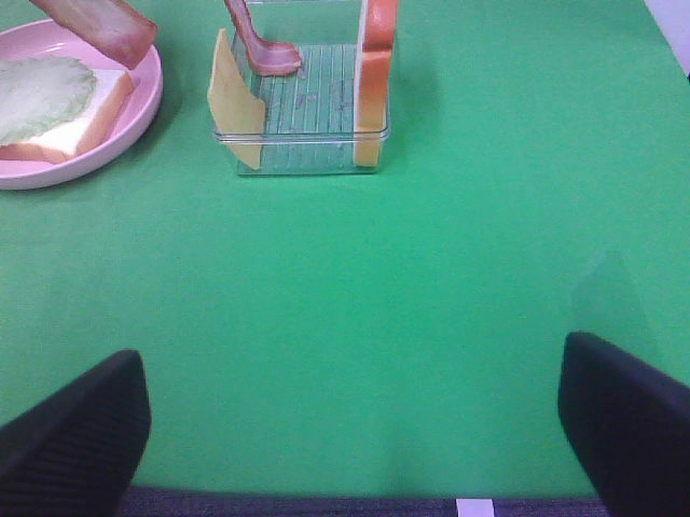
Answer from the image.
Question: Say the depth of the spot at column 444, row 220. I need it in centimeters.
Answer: ~39.7 centimeters.

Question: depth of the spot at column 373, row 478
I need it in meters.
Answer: ~0.300 meters.

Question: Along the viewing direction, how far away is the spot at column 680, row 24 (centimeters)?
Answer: ~51.1 centimeters.

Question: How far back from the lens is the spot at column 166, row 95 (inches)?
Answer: ~19.0 inches.

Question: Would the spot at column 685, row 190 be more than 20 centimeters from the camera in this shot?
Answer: Yes.

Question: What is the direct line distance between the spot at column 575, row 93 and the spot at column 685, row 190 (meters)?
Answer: ~0.122 meters.

